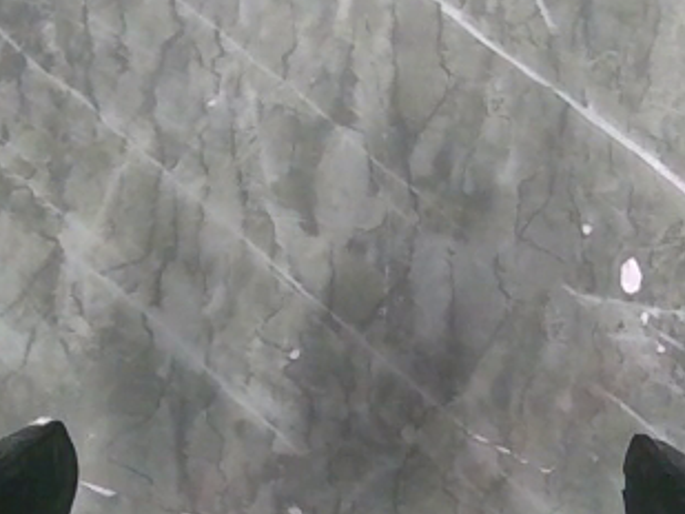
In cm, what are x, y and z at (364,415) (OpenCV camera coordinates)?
(0.6, 3.7, 22.1)

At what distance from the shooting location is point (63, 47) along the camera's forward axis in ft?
0.783

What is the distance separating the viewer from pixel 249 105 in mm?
236

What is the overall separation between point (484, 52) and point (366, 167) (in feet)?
0.135

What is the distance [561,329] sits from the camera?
22.4cm

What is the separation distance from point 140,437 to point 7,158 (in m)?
0.074

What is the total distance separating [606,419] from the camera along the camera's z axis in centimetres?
22.0

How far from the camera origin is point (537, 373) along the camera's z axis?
0.730ft

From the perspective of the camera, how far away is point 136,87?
0.777ft

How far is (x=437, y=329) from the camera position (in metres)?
0.225

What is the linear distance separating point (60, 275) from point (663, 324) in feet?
0.469

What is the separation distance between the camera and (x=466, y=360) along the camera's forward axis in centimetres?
22.3

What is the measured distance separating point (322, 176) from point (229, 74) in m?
0.034

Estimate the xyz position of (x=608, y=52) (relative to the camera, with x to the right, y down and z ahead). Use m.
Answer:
(0.066, -0.050, 0.238)

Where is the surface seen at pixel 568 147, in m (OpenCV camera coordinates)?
(0.055, -0.026, 0.233)

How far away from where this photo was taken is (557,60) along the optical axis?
23.8 cm

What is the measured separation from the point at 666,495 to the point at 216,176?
0.460 ft

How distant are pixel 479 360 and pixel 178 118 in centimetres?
9.2
